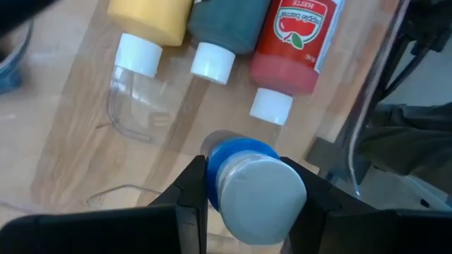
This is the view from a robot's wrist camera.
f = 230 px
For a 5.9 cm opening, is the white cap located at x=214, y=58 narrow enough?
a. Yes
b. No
a
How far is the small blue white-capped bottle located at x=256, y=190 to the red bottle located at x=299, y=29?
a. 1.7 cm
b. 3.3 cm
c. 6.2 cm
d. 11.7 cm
d
